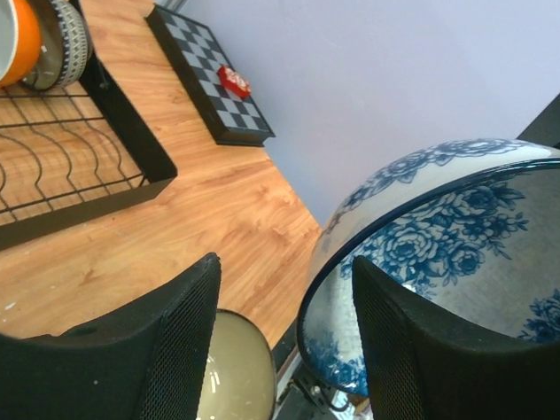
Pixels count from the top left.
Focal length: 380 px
**Question:** Say whether the blue-and-white floral bowl near <505, 224> is left of the gripper. Write 1 for yes and 0 for no.
**Answer:** 0

**Question:** How much approach distance remains between the fingertips and the blue-and-white floral bowl near <505, 224>? Give it in meters.
**Answer:** Approximately 0.015 m.

